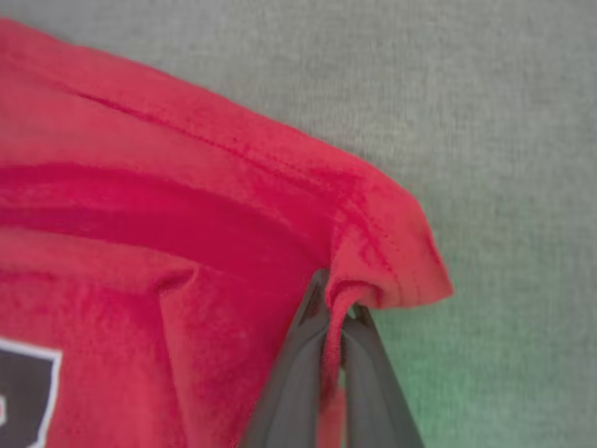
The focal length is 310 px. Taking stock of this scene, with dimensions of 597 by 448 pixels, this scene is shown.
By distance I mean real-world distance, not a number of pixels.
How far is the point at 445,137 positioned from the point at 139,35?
14.7 centimetres

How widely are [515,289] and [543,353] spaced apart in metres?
0.029

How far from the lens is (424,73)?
0.135 meters

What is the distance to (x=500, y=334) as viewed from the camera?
0.119 metres

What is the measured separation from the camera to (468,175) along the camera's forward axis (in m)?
0.127

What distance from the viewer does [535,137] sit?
0.128m

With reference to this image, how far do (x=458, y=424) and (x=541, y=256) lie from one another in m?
0.078

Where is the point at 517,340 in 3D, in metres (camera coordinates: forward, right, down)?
(0.118, 0.090, 0.048)

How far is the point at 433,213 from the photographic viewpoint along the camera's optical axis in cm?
12.6

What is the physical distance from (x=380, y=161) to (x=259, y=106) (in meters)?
0.058

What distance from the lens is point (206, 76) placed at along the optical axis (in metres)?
0.141

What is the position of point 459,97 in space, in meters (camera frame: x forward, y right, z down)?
(0.132, 0.073, -0.058)

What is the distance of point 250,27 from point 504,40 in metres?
0.120

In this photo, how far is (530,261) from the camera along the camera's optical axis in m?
0.121

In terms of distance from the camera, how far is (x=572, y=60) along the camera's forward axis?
13.3 centimetres

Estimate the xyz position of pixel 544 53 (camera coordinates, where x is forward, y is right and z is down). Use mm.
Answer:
(134, 118, -82)

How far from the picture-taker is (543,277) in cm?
12.0

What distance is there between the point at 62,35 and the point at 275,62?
4.01 inches
